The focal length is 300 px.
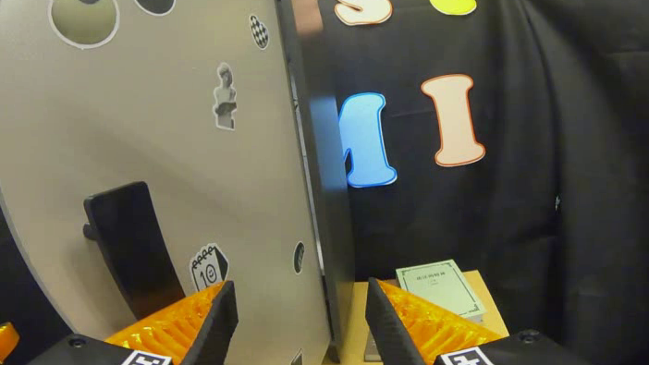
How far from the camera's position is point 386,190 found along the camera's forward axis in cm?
89.3

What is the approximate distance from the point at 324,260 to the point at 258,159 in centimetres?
23.6

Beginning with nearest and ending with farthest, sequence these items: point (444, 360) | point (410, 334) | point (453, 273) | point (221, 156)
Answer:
point (444, 360) → point (410, 334) → point (221, 156) → point (453, 273)

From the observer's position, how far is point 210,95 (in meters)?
0.20

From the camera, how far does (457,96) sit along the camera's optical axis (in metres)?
0.82

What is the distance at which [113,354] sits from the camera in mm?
60

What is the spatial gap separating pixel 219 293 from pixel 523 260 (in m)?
0.98

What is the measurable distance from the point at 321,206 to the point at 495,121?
734 millimetres

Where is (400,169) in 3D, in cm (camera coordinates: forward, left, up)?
(87.9, -23.3, 4.2)

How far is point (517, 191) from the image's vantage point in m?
0.78

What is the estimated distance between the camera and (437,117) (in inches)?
33.09

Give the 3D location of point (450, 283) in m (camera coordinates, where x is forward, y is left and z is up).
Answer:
(0.655, -0.318, -0.288)

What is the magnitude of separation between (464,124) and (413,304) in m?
0.86

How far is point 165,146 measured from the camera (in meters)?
0.17

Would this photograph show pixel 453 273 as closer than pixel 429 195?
Yes

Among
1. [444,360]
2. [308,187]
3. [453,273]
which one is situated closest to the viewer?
[444,360]

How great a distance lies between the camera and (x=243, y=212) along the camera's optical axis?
25.4 centimetres

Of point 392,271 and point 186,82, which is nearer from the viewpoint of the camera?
point 186,82

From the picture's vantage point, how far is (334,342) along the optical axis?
520 millimetres

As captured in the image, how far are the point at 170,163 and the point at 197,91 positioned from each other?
2.58 inches

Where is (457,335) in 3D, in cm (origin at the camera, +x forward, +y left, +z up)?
(9.1, -5.2, -6.7)

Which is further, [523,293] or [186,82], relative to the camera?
[523,293]

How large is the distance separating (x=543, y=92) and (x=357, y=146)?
0.62 meters
